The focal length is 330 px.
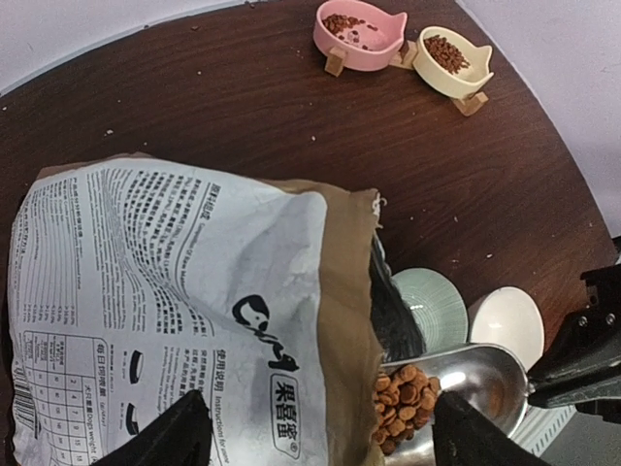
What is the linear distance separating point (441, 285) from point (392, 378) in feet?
0.617

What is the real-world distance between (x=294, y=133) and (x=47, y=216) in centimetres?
28.1

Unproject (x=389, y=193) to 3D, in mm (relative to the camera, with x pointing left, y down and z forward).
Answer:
(-85, -59, 381)

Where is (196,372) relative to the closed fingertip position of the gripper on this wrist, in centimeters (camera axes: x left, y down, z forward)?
(5.9, 0.9, 4.7)

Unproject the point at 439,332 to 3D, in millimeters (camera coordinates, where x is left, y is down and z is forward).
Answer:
(-124, 92, 313)

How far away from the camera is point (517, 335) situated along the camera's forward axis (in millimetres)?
332

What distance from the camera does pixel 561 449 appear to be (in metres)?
0.343

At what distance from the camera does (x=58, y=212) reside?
6.65 inches

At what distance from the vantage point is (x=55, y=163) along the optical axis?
0.980 ft

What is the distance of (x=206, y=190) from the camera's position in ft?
0.509

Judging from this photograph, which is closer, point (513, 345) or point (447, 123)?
point (513, 345)

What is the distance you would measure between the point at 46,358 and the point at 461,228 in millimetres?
442

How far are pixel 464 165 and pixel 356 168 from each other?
168 millimetres

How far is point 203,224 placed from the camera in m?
0.153

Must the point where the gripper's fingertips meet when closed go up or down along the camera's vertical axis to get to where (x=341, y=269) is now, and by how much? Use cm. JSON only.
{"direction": "up", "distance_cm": 4.2}

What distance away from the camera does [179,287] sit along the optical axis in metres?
0.153

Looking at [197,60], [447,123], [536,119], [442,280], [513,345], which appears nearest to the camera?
[442,280]

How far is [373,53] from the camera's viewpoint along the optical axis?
0.373 metres

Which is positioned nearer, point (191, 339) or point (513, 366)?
point (513, 366)

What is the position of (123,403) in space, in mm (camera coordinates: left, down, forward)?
(108, 89, 144)

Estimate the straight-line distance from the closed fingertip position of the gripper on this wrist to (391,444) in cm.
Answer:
7.1

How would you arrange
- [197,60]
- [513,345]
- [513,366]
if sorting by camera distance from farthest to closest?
[197,60] → [513,345] → [513,366]

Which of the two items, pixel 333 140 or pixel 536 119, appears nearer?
pixel 333 140

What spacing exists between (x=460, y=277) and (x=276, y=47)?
15.74 inches

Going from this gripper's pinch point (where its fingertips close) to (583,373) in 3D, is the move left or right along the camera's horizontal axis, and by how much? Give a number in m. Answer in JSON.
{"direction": "right", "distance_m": 0.124}

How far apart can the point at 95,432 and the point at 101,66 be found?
44.8 centimetres

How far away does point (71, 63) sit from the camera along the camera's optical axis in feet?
1.099
